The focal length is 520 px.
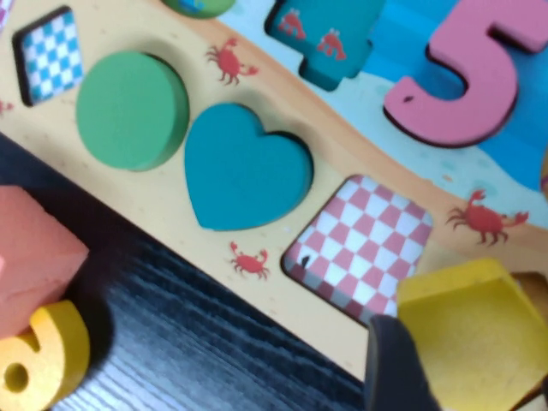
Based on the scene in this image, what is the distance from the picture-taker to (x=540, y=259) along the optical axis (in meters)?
0.091

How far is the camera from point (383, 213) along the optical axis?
0.100 meters

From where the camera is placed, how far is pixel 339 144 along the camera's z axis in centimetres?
9.8

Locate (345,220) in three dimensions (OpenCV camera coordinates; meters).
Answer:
(0.016, 0.002, 0.103)

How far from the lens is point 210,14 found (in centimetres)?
10.4

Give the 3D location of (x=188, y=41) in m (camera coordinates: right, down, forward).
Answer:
(-0.016, -0.034, 0.104)

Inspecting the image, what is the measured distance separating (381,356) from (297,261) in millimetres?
26

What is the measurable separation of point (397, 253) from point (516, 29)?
44 mm

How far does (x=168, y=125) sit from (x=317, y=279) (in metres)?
0.043

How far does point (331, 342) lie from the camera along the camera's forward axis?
10.3 centimetres

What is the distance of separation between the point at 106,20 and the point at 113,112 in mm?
21

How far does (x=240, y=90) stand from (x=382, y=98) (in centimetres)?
2.8

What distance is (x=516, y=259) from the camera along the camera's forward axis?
0.092m

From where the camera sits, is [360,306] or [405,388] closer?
[405,388]

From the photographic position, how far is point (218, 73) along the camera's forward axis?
0.103 meters

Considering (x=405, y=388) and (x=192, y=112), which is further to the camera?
(x=192, y=112)

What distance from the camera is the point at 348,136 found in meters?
0.098

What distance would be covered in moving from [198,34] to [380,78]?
0.037 metres

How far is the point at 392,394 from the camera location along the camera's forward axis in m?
0.080

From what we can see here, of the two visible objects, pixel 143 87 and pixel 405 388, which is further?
pixel 143 87

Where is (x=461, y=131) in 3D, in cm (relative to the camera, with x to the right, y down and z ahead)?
(3.3, -1.4, 8.9)
